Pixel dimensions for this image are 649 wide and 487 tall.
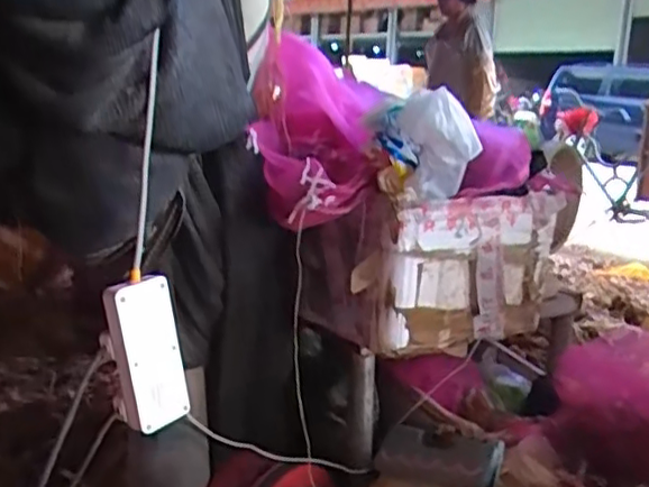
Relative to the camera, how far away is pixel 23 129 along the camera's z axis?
82.3 centimetres

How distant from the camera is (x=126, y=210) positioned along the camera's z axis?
35.78 inches

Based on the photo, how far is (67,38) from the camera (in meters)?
0.72

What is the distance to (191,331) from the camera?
1.12m

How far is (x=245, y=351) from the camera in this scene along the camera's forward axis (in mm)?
1342

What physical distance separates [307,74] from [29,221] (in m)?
0.50

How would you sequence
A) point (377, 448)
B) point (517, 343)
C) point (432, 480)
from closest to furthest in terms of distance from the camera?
point (432, 480), point (377, 448), point (517, 343)

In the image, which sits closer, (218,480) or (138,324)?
(138,324)

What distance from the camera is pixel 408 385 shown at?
1.38 metres

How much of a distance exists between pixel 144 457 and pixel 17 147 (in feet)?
2.17

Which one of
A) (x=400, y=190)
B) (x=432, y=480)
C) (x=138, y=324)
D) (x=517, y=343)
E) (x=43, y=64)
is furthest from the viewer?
(x=517, y=343)

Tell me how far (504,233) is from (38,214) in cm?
73.7

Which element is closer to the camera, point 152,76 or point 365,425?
point 152,76

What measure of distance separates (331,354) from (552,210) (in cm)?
52.1

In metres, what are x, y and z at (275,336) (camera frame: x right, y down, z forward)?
(-0.092, 0.175, 1.313)

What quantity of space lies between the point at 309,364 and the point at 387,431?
207mm

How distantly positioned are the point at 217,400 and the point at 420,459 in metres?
0.44

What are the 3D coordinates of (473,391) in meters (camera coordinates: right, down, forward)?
(0.331, 0.329, 1.545)

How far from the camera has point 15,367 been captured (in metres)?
2.06

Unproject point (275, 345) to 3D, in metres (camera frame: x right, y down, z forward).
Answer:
(-0.094, 0.196, 1.338)

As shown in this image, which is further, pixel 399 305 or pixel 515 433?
pixel 515 433

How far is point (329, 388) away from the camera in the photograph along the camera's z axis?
1.40 meters

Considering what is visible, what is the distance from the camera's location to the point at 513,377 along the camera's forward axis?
1.61m
